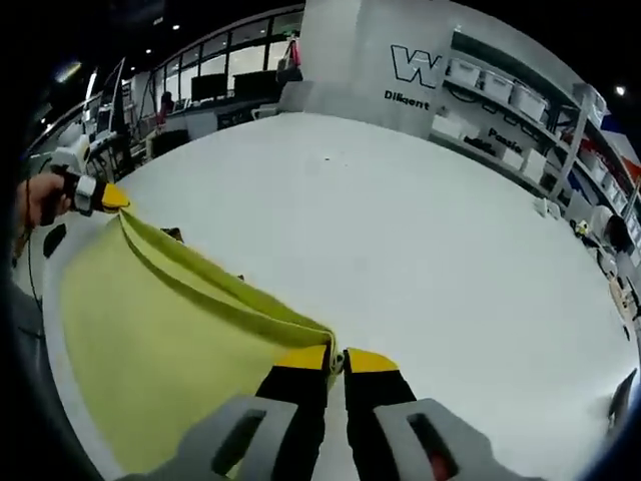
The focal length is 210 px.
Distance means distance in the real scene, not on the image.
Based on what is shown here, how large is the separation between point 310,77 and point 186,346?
2705 millimetres

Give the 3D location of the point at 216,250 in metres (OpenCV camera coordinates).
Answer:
(-0.118, 0.000, 0.193)

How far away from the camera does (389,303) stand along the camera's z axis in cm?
17.2

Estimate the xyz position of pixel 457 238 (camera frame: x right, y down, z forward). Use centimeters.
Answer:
(17.0, -1.6, 25.4)

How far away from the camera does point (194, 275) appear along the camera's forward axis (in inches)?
6.17

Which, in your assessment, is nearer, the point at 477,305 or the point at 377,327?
the point at 377,327

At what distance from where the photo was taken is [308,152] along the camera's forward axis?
1.366 feet

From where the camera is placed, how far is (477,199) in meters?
0.374

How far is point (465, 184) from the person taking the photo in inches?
16.81

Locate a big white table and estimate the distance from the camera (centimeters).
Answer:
(400, 210), 28.1 centimeters

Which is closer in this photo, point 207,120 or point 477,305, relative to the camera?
point 477,305

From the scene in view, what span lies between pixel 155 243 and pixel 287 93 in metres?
2.304

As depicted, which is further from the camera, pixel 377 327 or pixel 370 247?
pixel 370 247

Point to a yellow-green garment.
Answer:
(150, 341)

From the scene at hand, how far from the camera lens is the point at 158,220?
21.5 centimetres

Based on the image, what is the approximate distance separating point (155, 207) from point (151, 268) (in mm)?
154

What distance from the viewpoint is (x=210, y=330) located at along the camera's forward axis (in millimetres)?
129

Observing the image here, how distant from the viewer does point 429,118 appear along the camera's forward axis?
144.5cm

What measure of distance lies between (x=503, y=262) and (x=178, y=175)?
1.887ft
